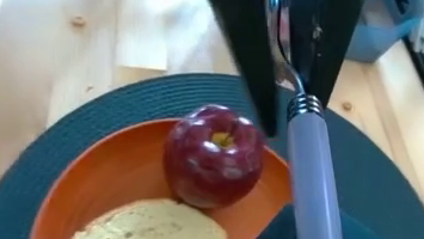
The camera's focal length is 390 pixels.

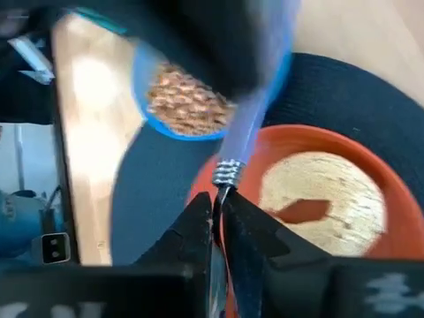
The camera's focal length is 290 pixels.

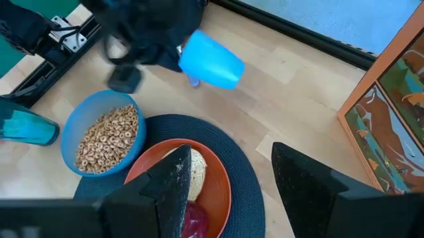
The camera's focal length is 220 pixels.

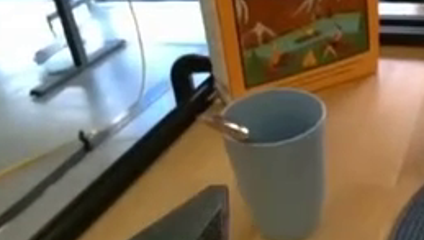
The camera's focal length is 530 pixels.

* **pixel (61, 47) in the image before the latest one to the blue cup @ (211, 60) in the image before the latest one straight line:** 0.455m
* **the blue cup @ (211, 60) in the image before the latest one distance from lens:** 0.357m
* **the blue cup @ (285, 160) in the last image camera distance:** 0.363m
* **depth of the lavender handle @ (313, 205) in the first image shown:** 0.082m
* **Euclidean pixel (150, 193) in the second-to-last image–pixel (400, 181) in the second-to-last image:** 0.314m
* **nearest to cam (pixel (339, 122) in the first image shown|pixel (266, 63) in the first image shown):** pixel (266, 63) in the first image shown
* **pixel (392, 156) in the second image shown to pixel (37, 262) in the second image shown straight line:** 0.441m
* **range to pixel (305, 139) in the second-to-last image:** 0.377m
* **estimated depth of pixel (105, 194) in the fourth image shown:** 0.503m
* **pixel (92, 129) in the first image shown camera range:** 0.328m
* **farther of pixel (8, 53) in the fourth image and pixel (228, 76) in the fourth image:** pixel (8, 53) in the fourth image
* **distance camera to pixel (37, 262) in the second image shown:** 0.381m
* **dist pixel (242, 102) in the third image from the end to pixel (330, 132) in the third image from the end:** 0.163m
